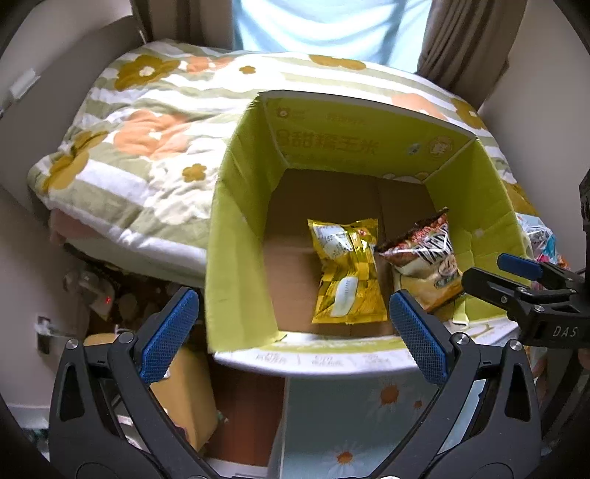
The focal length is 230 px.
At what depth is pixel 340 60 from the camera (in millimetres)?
842

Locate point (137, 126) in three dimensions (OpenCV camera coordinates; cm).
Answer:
(-47.9, -30.2, 51.7)

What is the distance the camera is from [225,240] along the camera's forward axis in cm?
15.2

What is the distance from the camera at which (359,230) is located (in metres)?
0.228

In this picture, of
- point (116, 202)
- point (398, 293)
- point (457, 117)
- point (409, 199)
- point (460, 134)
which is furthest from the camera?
point (457, 117)

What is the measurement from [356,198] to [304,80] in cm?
69.6

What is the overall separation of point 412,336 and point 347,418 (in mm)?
196

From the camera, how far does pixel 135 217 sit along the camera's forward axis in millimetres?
456

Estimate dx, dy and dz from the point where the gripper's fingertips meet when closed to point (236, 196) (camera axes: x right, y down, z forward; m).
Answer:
(-0.050, -0.060, 0.057)

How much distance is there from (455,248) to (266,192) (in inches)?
10.82

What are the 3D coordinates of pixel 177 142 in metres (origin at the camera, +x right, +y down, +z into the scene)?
(-0.345, -0.246, 0.568)

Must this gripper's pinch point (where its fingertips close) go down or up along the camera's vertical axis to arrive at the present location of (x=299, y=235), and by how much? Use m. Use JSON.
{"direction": "up", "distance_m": 0.024}

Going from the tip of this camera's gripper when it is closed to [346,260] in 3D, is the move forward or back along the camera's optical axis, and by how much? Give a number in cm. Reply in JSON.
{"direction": "forward", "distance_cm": 8.3}

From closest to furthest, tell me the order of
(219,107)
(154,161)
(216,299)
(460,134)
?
(216,299) → (460,134) → (154,161) → (219,107)

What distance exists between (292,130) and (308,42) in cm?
120.5

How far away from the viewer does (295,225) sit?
0.273m

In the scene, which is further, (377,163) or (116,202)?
(116,202)

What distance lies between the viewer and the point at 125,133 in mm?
481

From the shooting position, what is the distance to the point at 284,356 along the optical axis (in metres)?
0.131

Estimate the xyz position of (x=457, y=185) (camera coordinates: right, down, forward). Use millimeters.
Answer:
(235, -59, 266)

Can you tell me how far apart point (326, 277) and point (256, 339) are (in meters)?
0.101

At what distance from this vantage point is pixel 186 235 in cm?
45.6

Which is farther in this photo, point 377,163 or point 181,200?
point 181,200

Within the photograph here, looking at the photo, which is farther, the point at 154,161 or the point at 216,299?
the point at 154,161

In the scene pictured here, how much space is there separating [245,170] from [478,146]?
30.4 centimetres

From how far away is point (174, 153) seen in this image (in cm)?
54.6

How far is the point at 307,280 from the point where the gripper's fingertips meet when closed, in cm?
11.9
